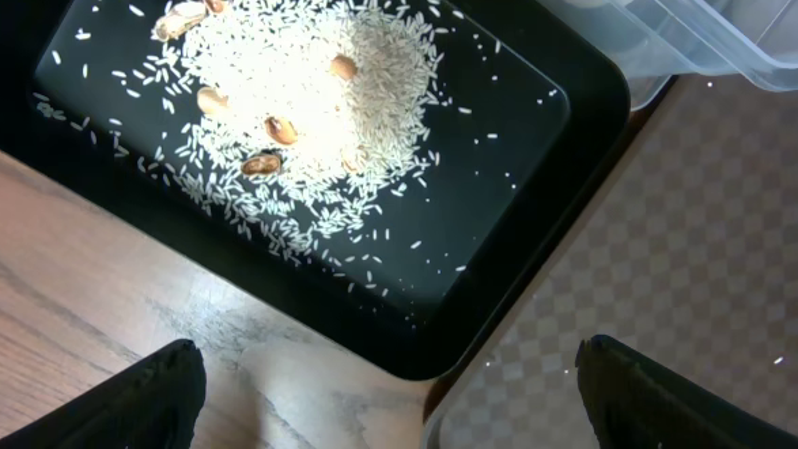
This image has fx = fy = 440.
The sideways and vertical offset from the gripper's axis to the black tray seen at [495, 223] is 63 mm right and 50 mm down.
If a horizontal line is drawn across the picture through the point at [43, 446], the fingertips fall above it.
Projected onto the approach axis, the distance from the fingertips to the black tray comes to 154 mm.
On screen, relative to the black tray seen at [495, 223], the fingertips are lower.
